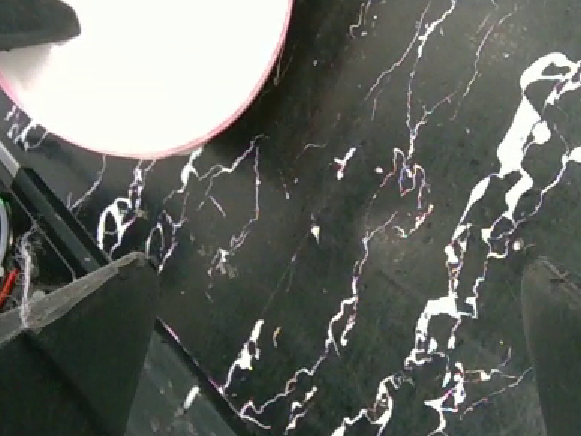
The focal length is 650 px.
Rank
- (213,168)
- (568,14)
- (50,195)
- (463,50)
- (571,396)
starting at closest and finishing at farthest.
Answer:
(571,396) → (568,14) → (463,50) → (213,168) → (50,195)

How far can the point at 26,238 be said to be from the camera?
1.490ft

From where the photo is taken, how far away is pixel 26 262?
45.0cm

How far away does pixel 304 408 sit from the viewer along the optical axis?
298mm

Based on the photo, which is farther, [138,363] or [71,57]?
[71,57]

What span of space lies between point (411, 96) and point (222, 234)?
12.6cm

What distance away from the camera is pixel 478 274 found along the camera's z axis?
24.9 cm

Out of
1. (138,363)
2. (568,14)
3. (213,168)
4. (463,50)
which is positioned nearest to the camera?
(138,363)

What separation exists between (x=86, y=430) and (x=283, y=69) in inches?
9.50

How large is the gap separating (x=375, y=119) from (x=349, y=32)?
0.047m

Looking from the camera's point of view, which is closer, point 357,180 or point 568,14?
point 568,14

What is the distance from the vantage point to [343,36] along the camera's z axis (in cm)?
30.6

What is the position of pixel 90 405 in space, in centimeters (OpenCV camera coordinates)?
(-3.4, 3.2, 11.8)

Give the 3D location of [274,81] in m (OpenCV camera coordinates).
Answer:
(-0.007, -0.070, 0.332)

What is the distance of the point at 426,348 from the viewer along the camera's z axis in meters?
0.261

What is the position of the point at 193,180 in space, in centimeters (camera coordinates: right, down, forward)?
(-5.1, -2.1, 36.3)

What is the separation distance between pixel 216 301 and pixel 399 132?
13.2 centimetres

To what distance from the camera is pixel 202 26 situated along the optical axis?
294 mm

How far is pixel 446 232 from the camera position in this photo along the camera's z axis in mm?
260

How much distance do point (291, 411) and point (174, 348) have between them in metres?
0.089

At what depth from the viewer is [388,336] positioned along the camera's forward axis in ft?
0.894

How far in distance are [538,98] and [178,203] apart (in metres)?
0.207

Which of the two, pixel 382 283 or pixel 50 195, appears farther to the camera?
pixel 50 195
